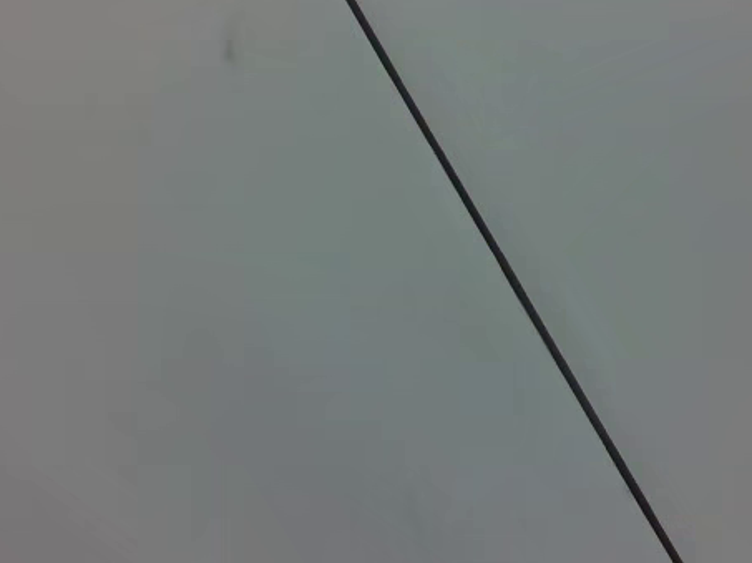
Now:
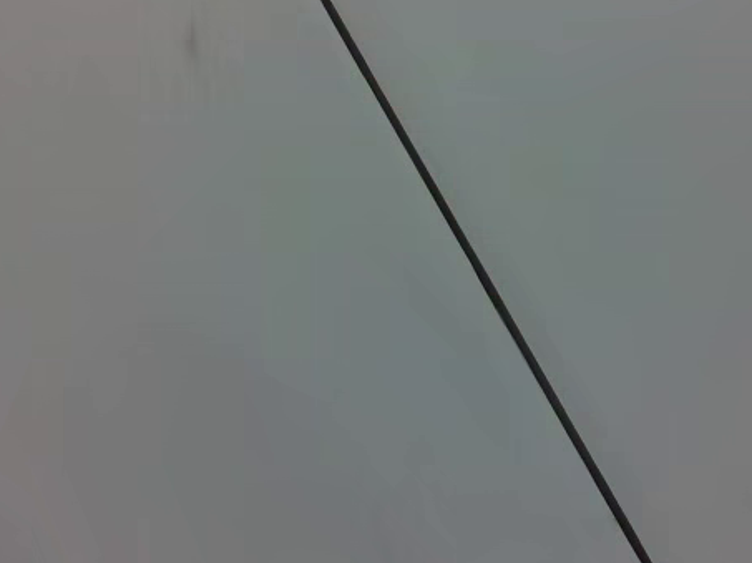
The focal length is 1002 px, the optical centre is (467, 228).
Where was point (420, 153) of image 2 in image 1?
[446, 153]
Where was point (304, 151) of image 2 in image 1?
[333, 153]
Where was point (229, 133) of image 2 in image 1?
[260, 135]
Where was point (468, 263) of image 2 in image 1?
[495, 261]
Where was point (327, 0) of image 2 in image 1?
[354, 3]
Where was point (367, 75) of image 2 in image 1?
[394, 76]
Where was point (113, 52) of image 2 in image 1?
[145, 56]
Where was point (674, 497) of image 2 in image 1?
[698, 490]
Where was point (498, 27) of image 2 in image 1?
[522, 28]
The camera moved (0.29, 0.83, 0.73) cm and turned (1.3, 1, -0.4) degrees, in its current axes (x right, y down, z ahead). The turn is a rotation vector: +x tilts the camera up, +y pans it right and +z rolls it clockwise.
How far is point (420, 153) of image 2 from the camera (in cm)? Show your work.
In image 1: (446, 153)
Lens distortion: small
With the camera's turn undone = (446, 153) rotated by (-1.3, -1, 0.4) degrees = (429, 176)
Disparity in y = 176 - 153 = 23 px
Pixels from centre = 176 - 228 = -52 px
Depth = (focal length * move down - pixels from centre * move ahead) / disparity = (1002 * 0.83 - (-52) * 0.73) / 23 = (831.66 - (-37.96)) / 23 = 869.62 / 23 = 37.8 cm
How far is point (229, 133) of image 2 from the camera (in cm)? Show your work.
In image 1: (260, 135)
Lens distortion: small
With the camera's turn undone = (260, 135) rotated by (-1.3, -1, 0.4) degrees = (243, 156)
Disparity in y = 156 - 133 = 23 px
Pixels from centre = 156 - 228 = -72 px
Depth = (focal length * move down - pixels from centre * move ahead) / disparity = (1002 * 0.83 - (-72) * 0.73) / 23 = (831.66 - (-52.56)) / 23 = 884.22 / 23 = 38.4 cm
